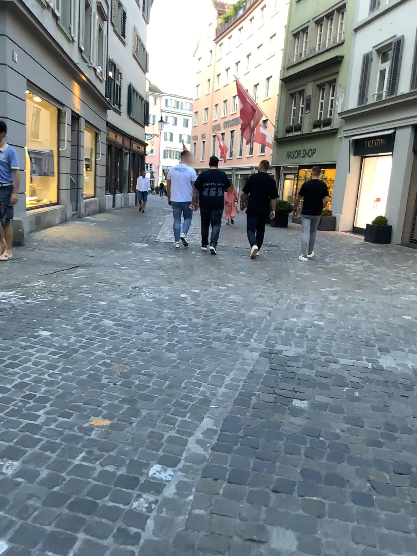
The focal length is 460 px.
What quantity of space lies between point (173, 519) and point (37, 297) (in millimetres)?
3188

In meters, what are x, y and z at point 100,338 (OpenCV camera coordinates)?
(-0.83, 0.52, 3.56)

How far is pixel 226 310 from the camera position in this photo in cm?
469

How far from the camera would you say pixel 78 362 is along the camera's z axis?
308cm

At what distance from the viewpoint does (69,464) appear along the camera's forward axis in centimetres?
199

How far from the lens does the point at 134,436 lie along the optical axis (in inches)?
89.6

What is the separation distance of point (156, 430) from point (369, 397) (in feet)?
4.55

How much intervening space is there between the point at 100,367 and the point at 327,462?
62.0 inches

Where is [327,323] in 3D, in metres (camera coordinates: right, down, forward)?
(1.17, 0.50, 4.47)

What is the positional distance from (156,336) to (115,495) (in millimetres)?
1943

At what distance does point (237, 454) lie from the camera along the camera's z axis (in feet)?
7.25

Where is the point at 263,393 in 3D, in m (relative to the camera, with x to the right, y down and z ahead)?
(0.35, 0.76, 2.91)

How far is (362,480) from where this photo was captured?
6.72ft

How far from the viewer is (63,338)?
348 cm

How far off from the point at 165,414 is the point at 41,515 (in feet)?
3.03

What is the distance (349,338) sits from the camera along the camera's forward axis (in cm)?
406

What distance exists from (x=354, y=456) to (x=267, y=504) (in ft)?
1.97

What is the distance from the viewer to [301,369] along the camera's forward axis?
131 inches
